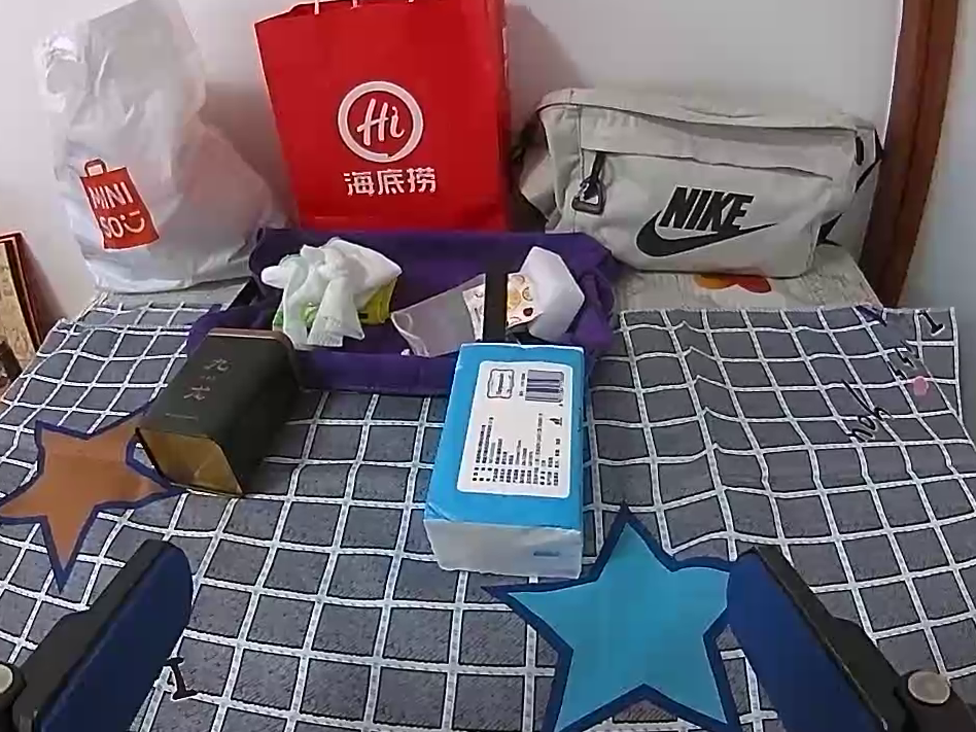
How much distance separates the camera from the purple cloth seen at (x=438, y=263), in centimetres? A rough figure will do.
Approximately 65 centimetres.
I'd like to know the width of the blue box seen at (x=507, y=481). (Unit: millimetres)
I'd say 88 millimetres.
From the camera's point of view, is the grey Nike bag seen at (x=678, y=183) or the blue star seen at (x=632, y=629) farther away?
The grey Nike bag is the more distant one.
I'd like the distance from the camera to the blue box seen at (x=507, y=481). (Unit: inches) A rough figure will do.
Roughly 14 inches.
